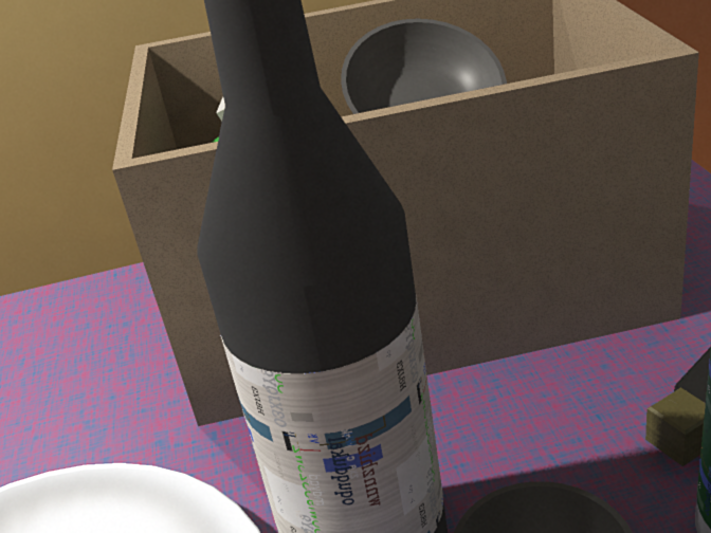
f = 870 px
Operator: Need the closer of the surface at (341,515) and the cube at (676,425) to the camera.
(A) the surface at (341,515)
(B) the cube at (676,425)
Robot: (A)
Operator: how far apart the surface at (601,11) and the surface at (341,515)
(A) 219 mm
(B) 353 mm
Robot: (B)
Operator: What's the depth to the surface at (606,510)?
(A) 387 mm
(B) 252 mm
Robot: (A)
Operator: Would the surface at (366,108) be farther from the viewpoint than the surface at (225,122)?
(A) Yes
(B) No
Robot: (A)
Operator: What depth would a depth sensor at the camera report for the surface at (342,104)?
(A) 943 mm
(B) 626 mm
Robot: (B)
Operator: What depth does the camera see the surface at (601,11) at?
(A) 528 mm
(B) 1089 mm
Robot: (A)
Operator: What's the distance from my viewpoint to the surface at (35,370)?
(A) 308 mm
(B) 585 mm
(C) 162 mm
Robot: (B)
